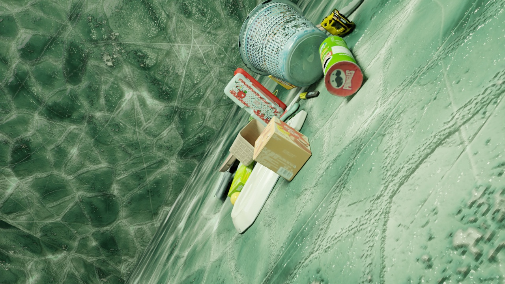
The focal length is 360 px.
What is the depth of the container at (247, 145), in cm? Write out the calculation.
Edges: (259, 122), (238, 160)
Physical span ≈ 13.2 cm
Span in pixels = sqrt((259 - 238)^2 + (160 - 122)^2) = 43 px
Distance from the camera = focal length * physical span / span in pixels = 360 * 13.2 / 43 = 110.5 cm
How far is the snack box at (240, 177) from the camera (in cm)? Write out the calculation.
Edges: (253, 161), (227, 196)
Physical span ≈ 13.8 cm
Span in pixels = sqrt((253 - 227)^2 + (196 - 161)^2) = 44 px
Distance from the camera = focal length * physical span / span in pixels = 360 * 13.8 / 44 = 112.9 cm
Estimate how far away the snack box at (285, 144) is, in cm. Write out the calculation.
Edges: (259, 135), (304, 164)
Physical span ≈ 11.4 cm
Span in pixels = sqrt((304 - 259)^2 + (164 - 135)^2) = 54 px
Distance from the camera = focal length * physical span / span in pixels = 360 * 11.4 / 54 = 76.0 cm
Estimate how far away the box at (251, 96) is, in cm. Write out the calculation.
Edges: (231, 78), (279, 117)
Physical span ≈ 19.7 cm
Span in pixels = sqrt((279 - 231)^2 + (117 - 78)^2) = 62 px
Distance from the camera = focal length * physical span / span in pixels = 360 * 19.7 / 62 = 114.4 cm
